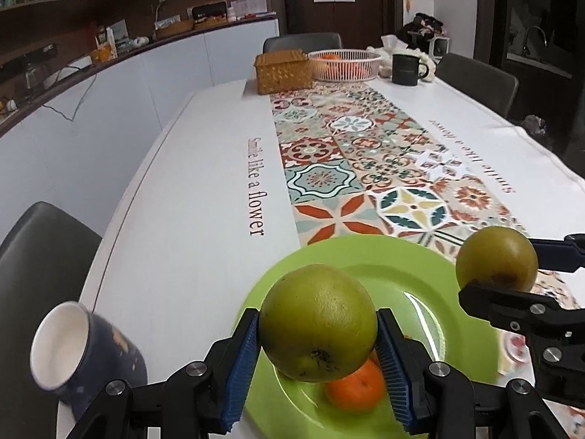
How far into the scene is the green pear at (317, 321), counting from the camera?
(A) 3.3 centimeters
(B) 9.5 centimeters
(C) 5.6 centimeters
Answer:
B
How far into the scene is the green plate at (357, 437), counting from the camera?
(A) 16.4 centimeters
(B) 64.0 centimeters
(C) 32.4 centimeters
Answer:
A
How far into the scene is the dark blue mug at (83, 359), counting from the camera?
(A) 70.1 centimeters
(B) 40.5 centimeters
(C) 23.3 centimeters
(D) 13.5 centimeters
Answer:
D
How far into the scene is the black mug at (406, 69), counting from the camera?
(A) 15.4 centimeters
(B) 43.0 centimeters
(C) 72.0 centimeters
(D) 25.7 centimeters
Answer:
C
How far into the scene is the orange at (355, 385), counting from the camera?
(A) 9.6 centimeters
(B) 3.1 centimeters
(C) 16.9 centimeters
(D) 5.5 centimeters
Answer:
C
